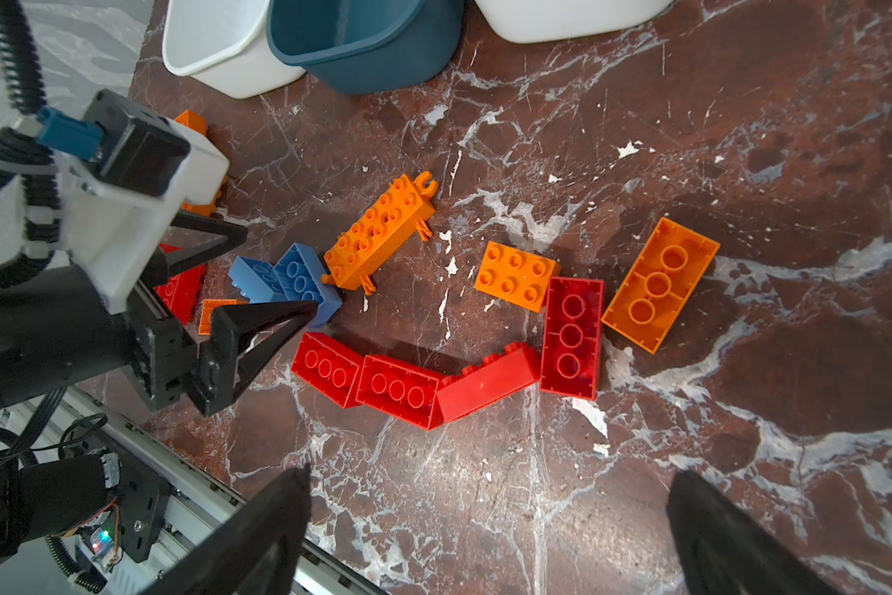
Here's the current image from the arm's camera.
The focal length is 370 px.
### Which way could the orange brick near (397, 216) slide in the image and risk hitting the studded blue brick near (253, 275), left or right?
left

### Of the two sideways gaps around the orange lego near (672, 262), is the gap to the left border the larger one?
yes

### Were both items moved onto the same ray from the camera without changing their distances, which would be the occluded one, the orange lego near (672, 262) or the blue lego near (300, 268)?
the blue lego

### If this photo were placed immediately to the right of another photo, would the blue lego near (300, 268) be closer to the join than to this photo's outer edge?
yes

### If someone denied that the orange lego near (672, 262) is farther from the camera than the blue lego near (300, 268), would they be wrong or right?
right

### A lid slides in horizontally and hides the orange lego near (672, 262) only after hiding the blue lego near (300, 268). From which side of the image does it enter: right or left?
left

